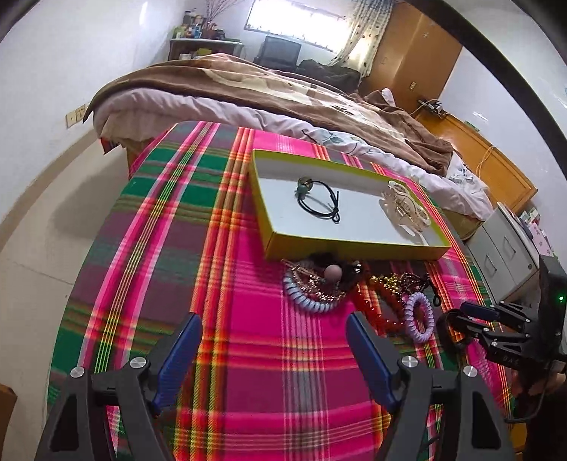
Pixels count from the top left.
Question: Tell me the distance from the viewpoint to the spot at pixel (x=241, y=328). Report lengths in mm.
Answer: Estimated at 154mm.

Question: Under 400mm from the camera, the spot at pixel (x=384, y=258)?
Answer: Yep.

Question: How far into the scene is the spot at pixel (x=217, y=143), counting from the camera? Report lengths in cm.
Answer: Somewhere near 33.8cm.

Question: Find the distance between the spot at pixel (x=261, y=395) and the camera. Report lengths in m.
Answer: Roughly 0.123m.

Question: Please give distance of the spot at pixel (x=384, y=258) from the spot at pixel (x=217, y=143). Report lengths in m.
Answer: I'd say 0.291m.

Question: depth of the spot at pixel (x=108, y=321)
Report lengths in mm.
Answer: The spot at pixel (x=108, y=321) sits about 121mm away.

